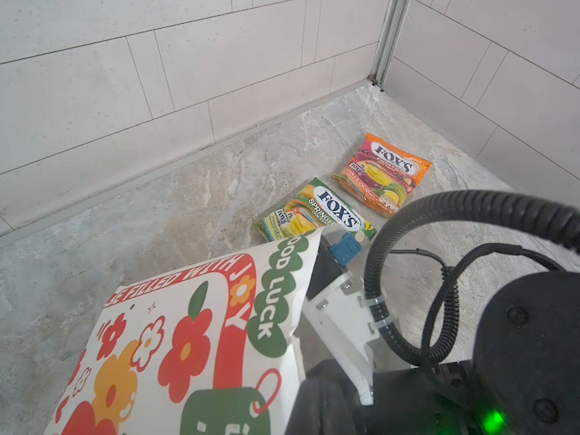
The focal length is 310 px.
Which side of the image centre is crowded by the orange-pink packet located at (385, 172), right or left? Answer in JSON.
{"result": "right"}
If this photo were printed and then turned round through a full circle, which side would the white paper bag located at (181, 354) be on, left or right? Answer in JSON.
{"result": "left"}
